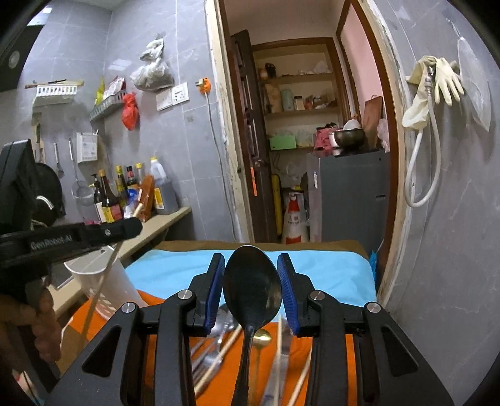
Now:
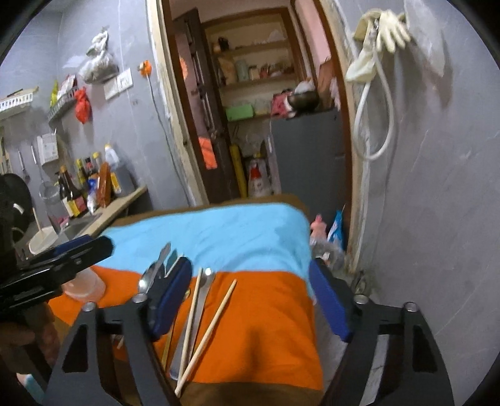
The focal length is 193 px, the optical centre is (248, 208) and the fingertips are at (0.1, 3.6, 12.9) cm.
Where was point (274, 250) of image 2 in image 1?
[354, 300]
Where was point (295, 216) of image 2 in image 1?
[364, 266]
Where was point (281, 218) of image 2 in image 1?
[354, 267]
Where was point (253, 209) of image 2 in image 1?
[326, 255]
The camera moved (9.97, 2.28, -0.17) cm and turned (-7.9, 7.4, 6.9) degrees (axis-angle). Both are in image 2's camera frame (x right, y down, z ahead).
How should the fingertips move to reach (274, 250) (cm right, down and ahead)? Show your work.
Match in image 1: (354, 300)
Lens distortion: too large to triangulate
Depth by eye ≈ 27.1 cm
Right of the camera ≈ 3.9 cm
Down from the camera ≈ 6.0 cm
Offset = (right, down, depth) − fingertips = (3.9, 6.0, 27.1) − (0.1, 3.6, 12.9) = (3.8, 2.4, 14.2) cm
Between the fingers? no
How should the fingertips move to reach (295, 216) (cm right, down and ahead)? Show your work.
Match in image 1: (364, 266)
Lens distortion: too large to triangulate
Depth by eye ≈ 33.7 cm
Right of the camera ≈ 8.5 cm
Down from the camera ≈ 1.4 cm
Offset = (right, down, depth) − fingertips = (8.5, 1.4, 33.7) − (0.1, 3.6, 12.9) = (8.4, -2.2, 20.8) cm
Between the fingers? no
